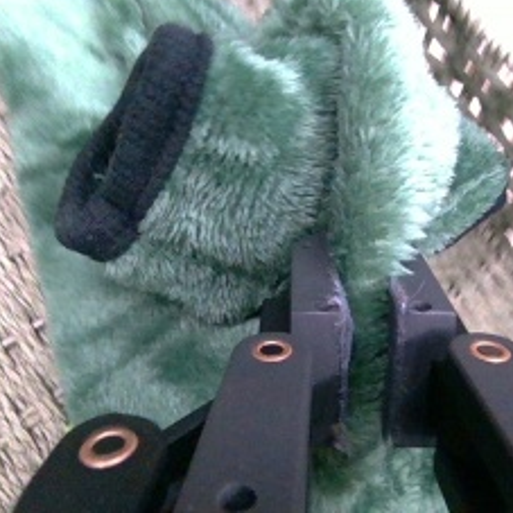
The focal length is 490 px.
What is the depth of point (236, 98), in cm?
11.3
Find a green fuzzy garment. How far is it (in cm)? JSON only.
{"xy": [281, 197], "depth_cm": 11.8}
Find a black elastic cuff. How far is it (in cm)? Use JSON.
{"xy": [127, 141], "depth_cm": 11.5}
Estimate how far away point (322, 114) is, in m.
0.113
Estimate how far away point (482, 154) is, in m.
0.126
